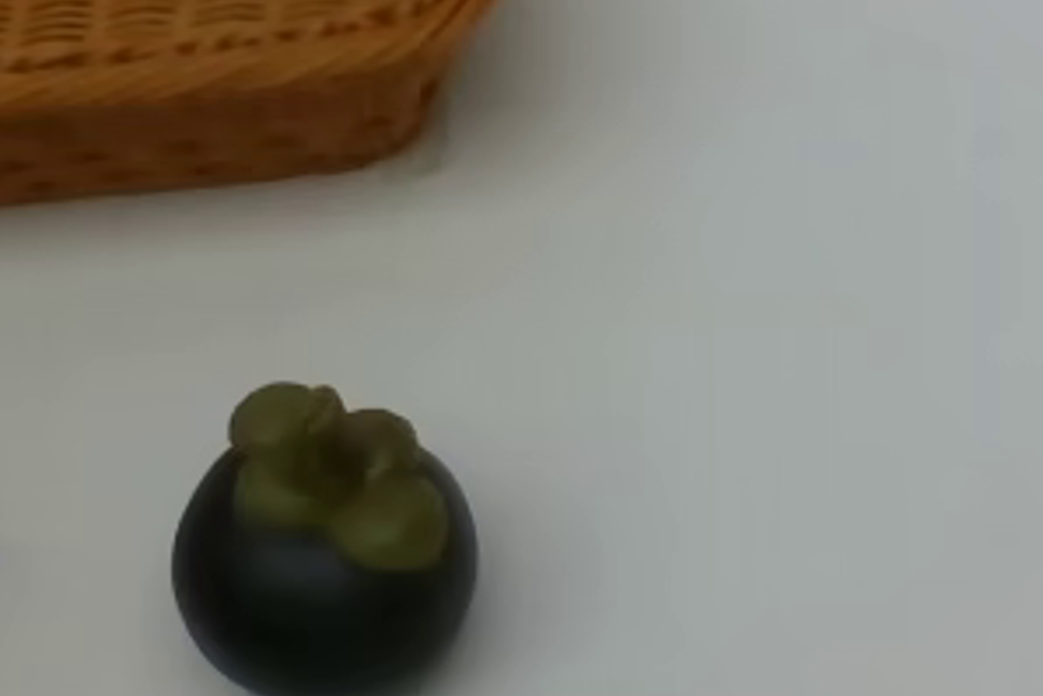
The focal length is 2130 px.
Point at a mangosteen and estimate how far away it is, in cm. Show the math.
Pixel: (323, 554)
Edge pixels: (260, 693), (397, 418)
Size in the image = sqrt((397 - 260)^2 + (693 - 418)^2) = 307 px
Actual size ≈ 6.1 cm
Depth = focal length * actual size / size in the image = 2130 * 6.1 / 307 = 42.3 cm
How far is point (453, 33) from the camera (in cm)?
50.6
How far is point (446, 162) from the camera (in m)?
0.56
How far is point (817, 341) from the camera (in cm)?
49.9
